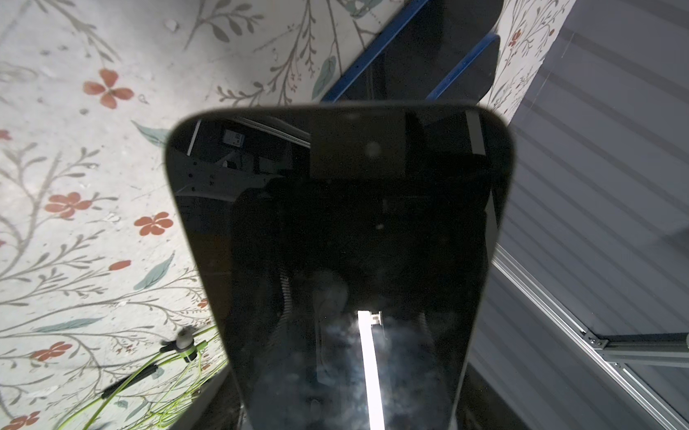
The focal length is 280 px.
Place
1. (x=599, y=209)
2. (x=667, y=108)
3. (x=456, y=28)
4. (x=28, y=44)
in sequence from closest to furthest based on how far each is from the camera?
(x=28, y=44) < (x=456, y=28) < (x=667, y=108) < (x=599, y=209)

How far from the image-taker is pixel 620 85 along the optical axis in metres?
0.351

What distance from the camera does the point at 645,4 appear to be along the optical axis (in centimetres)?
29.4

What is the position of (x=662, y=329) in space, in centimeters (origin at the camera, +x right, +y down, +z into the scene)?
(58.5, 19.7, 50.4)

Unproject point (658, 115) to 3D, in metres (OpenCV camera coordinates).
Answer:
(0.384, -0.114, 0.337)

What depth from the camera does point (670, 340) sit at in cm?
49.7

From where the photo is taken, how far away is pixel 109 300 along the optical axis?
0.156 m

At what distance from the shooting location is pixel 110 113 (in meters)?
0.098

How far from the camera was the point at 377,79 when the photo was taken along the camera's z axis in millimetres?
165

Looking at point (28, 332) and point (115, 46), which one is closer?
point (115, 46)

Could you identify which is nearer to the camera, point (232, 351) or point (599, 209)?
point (232, 351)

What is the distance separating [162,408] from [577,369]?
33.91 inches

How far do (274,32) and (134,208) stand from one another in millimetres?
97

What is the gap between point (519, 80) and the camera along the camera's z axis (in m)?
0.349

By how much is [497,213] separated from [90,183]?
0.142 metres

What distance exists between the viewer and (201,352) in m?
0.282

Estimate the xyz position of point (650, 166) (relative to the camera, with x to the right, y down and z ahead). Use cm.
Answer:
(41.6, -6.2, 37.5)

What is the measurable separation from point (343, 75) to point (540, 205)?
0.583m

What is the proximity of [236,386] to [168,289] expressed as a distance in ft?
0.417

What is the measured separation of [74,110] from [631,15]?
49.3 cm

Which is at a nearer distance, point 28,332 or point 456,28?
point 28,332

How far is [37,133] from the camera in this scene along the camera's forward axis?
0.292 ft

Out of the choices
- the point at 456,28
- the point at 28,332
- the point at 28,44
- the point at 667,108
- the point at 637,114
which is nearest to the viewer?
the point at 28,44
